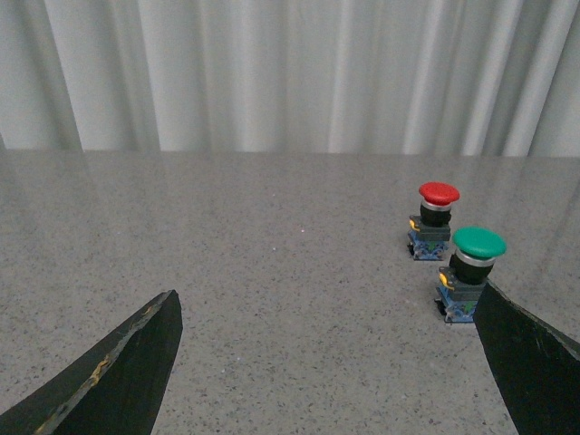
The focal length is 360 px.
**Find the true width of the red-capped button seen at x=439, y=194. I need it in millimetres.**
36

